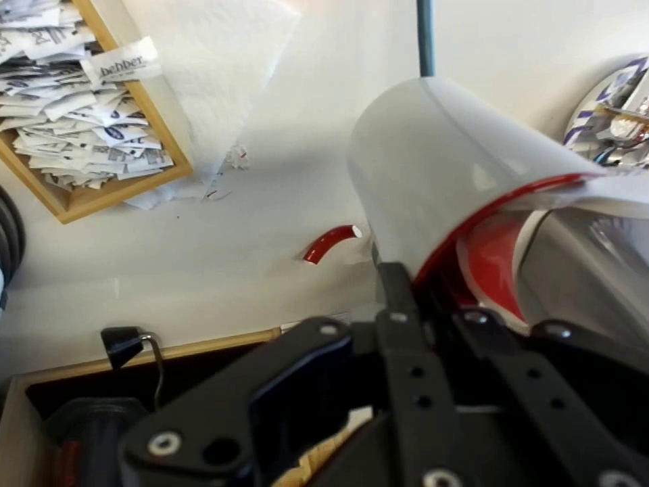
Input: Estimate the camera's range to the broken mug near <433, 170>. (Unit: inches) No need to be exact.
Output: 6
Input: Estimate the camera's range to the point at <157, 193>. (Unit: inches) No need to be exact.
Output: 15
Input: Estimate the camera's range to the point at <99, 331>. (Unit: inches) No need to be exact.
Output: 18
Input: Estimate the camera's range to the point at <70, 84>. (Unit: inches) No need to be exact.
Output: 10
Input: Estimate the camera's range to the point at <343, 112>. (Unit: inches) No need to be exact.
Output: 15
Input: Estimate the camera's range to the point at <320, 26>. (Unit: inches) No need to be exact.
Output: 13
